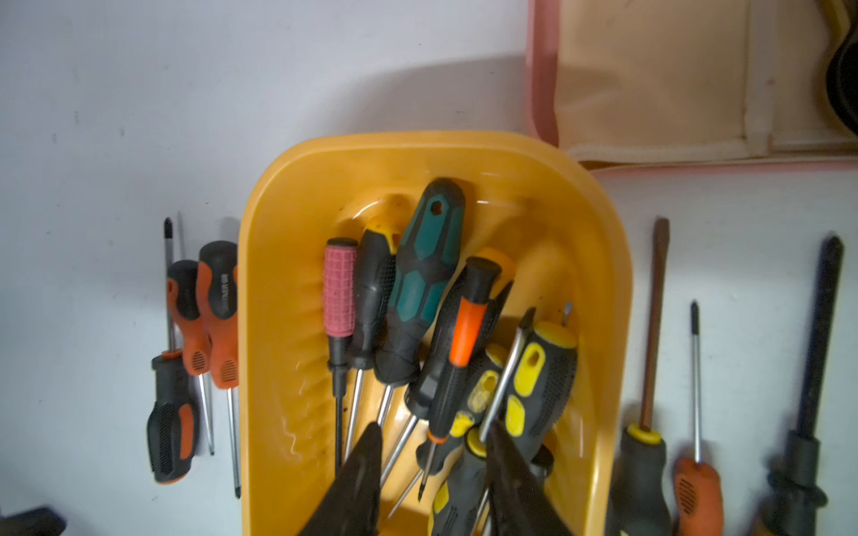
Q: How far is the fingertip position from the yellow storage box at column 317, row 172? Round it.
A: About 12 centimetres.
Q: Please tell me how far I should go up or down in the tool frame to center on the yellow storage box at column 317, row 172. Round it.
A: You'd move 6 centimetres up.
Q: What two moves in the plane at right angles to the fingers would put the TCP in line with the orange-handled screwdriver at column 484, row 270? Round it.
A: Translate 2 centimetres right and 3 centimetres up.
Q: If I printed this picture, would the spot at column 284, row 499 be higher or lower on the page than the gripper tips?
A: In the picture, the spot at column 284, row 499 appears lower than the gripper tips.
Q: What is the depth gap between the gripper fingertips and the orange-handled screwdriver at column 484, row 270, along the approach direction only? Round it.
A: Something like 5 centimetres.
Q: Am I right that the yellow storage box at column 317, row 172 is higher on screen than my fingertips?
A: Yes.
